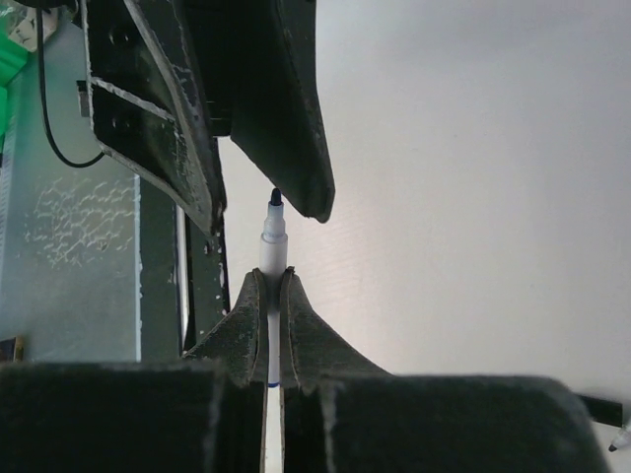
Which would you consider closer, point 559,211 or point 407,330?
point 559,211

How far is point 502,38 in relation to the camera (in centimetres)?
33.0

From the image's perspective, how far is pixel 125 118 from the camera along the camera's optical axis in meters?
0.15

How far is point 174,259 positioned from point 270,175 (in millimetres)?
325

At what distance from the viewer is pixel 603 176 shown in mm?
279

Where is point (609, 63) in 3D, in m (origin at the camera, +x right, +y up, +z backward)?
(0.191, 0.113, -0.292)

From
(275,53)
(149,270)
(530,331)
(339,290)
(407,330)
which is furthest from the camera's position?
(149,270)

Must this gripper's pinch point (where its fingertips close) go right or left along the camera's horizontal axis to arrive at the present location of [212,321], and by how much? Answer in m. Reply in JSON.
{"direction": "left", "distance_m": 0.086}

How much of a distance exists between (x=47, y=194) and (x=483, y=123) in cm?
60.8

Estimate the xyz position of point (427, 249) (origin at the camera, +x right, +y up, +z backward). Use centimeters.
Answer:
(8.2, -1.0, -32.2)

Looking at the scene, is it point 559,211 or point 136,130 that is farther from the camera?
point 559,211

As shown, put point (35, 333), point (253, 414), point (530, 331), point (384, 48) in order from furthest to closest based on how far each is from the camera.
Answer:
point (35, 333)
point (384, 48)
point (530, 331)
point (253, 414)

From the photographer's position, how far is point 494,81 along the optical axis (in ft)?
1.07

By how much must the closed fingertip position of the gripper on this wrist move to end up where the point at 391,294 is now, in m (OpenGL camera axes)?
(0.071, -0.027, -0.179)

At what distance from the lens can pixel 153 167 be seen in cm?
13.6

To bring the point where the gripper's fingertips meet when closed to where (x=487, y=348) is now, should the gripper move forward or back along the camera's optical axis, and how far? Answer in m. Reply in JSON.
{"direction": "forward", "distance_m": 0.140}

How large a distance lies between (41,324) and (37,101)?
1.339ft

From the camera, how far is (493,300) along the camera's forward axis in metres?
0.29

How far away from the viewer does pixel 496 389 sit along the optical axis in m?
0.04

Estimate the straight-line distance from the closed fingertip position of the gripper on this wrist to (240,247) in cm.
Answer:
26.8

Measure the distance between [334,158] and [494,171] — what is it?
0.13 metres

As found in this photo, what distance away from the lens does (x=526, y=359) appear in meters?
0.28

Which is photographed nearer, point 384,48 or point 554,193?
point 554,193

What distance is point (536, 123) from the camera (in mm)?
305

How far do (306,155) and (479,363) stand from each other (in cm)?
22.0

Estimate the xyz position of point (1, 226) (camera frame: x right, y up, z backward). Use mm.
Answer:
(-532, 18, -672)

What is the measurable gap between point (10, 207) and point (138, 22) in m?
0.72
